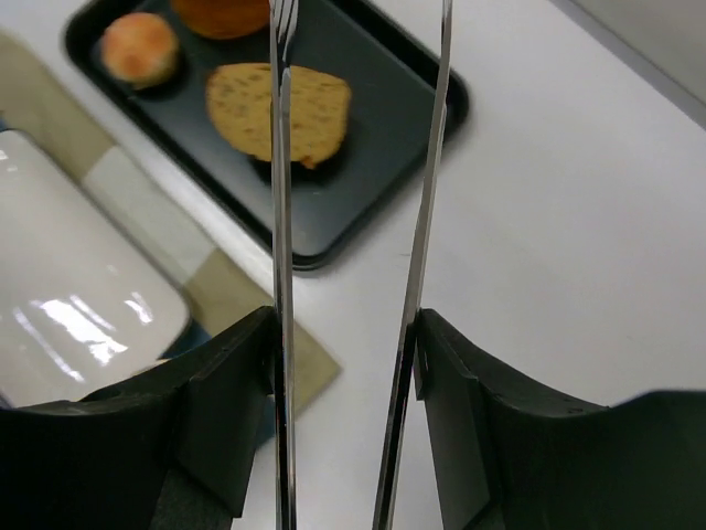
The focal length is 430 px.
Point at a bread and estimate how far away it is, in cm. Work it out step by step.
Location: (138, 44)
Edge pixels: (100, 50), (178, 50)
Size in the image = 178 - 100 = 78 px
Actual size ~ 6.9 cm
Depth = focal length * actual size / size in the image = 430 * 6.9 / 78 = 38.0 cm
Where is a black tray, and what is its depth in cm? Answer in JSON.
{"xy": [349, 41], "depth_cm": 43.0}
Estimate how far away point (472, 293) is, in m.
0.39
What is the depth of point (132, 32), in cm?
38.5
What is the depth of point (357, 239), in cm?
39.5
